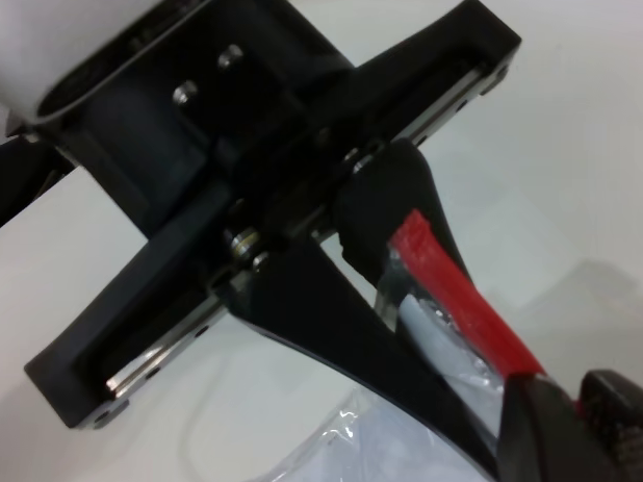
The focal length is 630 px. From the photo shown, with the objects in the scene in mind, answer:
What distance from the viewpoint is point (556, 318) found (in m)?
0.23

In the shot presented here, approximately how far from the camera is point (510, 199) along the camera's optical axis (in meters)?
0.27

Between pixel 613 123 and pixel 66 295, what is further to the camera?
pixel 66 295

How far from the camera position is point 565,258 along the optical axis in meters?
0.24

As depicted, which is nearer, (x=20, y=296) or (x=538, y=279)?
(x=538, y=279)

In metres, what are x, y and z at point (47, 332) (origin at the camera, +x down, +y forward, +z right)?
(0.062, 0.427, -0.185)

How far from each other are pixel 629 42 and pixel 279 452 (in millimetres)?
243

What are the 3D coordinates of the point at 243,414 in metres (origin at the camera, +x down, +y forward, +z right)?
(0.079, 0.286, -0.035)

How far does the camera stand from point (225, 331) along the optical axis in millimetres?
329

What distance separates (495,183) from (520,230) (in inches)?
1.24

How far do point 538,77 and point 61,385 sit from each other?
27.2cm

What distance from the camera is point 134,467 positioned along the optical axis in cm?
30.5

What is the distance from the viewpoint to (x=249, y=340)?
0.32m

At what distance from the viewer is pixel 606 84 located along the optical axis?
29.0cm

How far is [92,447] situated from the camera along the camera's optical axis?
1.086 ft

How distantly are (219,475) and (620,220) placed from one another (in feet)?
0.63

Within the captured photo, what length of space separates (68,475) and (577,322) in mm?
261

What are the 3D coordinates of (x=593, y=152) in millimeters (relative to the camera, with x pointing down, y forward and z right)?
(-37, 268, 113)

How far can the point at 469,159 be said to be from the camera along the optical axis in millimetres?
301

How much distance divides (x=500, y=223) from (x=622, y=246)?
0.05 metres

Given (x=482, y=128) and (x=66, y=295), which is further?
(x=66, y=295)
